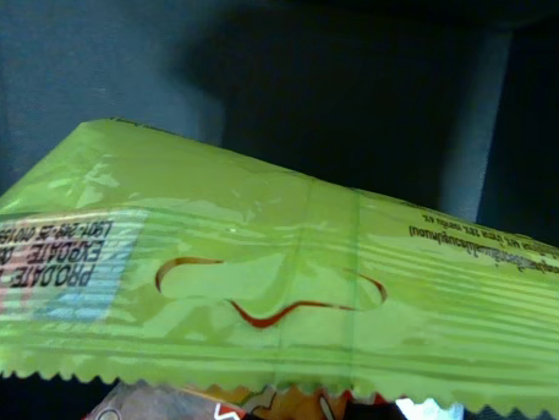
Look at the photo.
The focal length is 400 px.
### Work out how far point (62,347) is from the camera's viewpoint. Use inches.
2.6 inches

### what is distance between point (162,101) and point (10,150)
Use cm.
5.4 centimetres

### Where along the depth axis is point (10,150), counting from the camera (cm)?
14.6 centimetres

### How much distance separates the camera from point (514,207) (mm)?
125 millimetres

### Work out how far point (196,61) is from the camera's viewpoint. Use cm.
13.8 centimetres

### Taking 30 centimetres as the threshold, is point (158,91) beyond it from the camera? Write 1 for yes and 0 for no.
0

